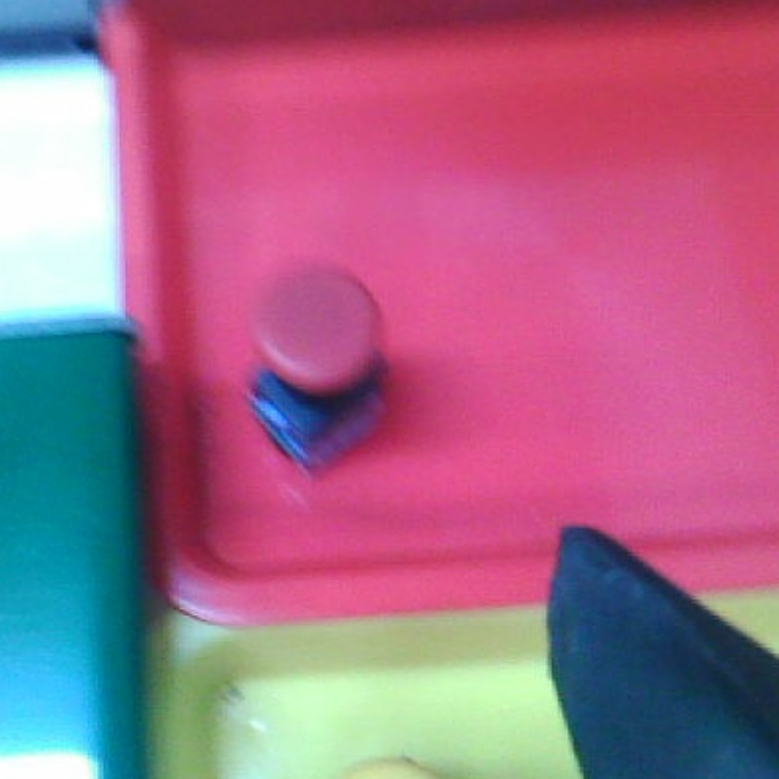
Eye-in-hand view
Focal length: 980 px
Input: Measured from the gripper's fingertips, which is farther: the yellow tray located at (263, 710) or the red tray located at (600, 166)?
1. the red tray 2. the yellow tray
Output: 1.
Input: Which direction should the gripper move sideways to give the red button located at (315, 329) a wide berth?
1. left 2. right
Output: 1.
Input: Against the red button located at (315, 329), is the yellow tray located at (263, 710) down or up in the picture?
1. up 2. down
Output: 2.
Input: Quick check: if the gripper pushes 0.1m straight ahead, do the fingertips go beyond the red button located at (315, 329)?
1. No 2. Yes
Output: 1.
